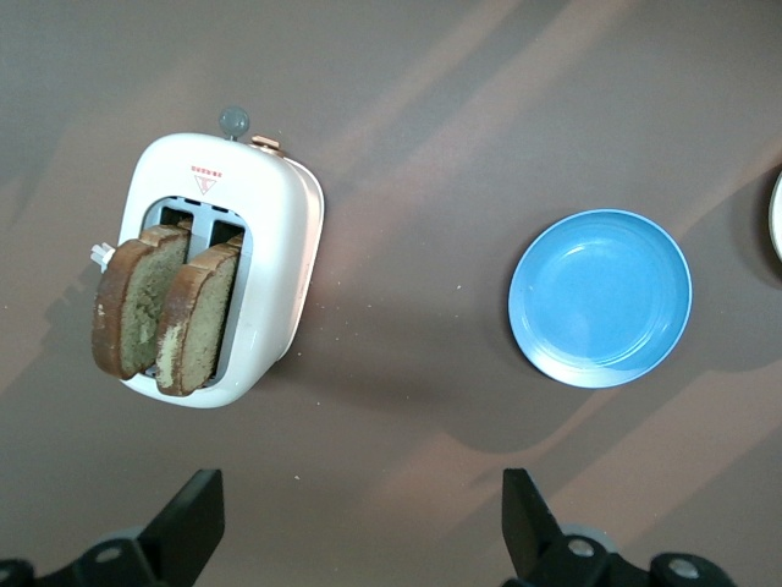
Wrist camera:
1. Would the blue plate seen at (601, 286) have to move leftward in the picture to reach its centre?
yes
2. If one arm comes in from the left edge of the photo and another from the right, which arm is farther from the white toaster, right or left?
right
